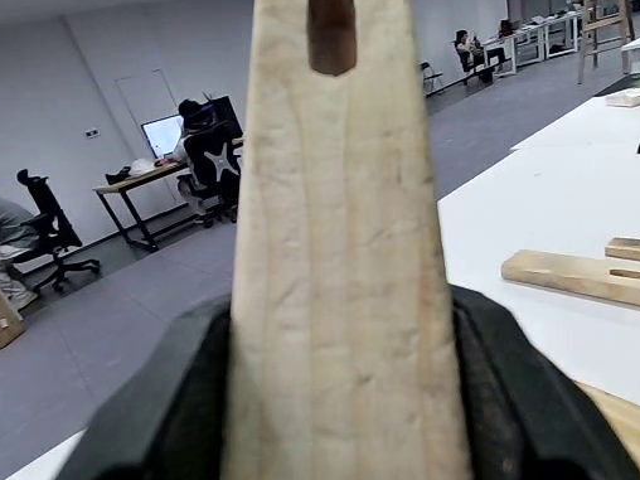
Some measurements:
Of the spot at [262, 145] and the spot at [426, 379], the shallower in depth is the spot at [426, 379].
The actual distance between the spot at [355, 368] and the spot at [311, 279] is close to nineteen millimetres.
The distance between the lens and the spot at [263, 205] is eighty millimetres.
